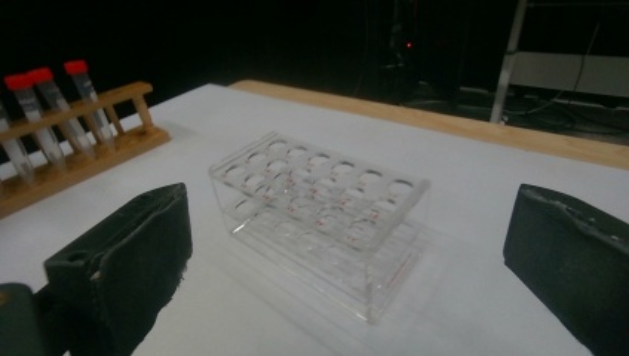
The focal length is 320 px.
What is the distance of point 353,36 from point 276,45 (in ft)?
1.40

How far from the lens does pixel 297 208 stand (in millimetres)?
215

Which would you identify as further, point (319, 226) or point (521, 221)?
point (319, 226)

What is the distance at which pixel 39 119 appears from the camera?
1.186 feet

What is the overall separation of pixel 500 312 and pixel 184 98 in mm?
619

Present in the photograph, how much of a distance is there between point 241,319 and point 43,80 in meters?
0.35

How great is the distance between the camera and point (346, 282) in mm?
244

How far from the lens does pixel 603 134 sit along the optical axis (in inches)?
59.27

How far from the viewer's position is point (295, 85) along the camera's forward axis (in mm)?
1794

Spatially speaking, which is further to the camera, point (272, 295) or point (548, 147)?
point (548, 147)

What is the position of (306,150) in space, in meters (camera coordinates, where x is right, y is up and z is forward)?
(-0.007, 0.023, 0.279)

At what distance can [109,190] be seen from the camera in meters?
0.38

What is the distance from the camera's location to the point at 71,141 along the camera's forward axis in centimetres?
42.5

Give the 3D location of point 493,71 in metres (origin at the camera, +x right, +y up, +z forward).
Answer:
(1.091, 0.644, 1.952)

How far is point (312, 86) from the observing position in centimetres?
175.4

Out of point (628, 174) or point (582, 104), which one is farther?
point (582, 104)

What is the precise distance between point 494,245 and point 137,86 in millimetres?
460

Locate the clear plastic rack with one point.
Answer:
[319,215]
